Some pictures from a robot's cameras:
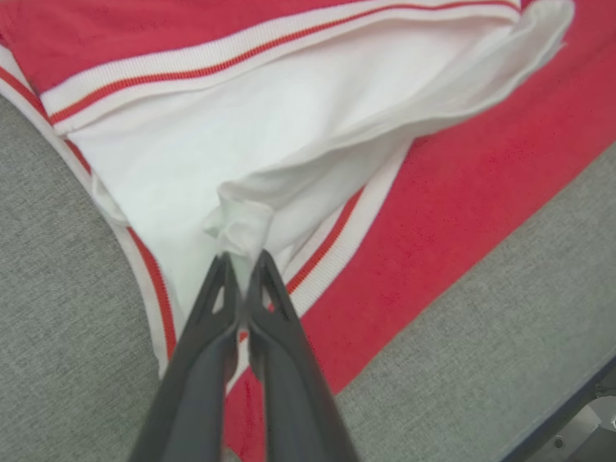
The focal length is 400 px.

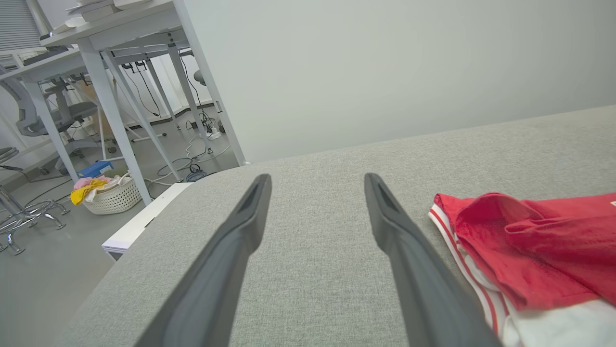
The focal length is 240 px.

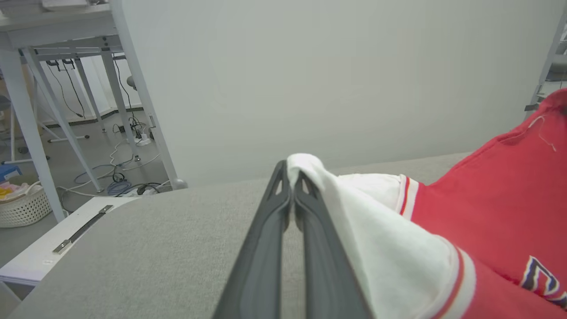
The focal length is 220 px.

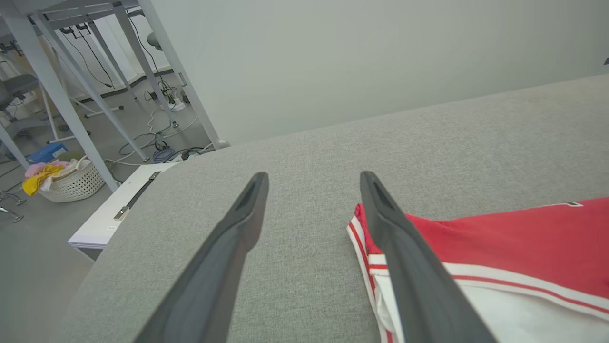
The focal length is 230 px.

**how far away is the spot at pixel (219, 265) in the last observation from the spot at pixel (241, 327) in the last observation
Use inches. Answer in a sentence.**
The real-world distance between the spot at pixel (241, 327) in the last observation and the spot at pixel (219, 265) in the last observation is approximately 7.1 inches.

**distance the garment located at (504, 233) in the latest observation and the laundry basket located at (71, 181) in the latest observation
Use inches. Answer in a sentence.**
The actual distance between the garment located at (504, 233) in the latest observation and the laundry basket located at (71, 181) in the latest observation is close to 58.2 inches.

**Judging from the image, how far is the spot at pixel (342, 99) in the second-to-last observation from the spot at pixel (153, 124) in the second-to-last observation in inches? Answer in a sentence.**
The spot at pixel (342, 99) in the second-to-last observation and the spot at pixel (153, 124) in the second-to-last observation are 21.5 inches apart.

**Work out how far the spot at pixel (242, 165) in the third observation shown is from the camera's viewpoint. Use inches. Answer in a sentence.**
The spot at pixel (242, 165) in the third observation shown appears at a camera distance of 27.2 inches.

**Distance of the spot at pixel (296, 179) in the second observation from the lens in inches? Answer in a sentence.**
In camera coordinates, the spot at pixel (296, 179) in the second observation has a depth of 15.6 inches.

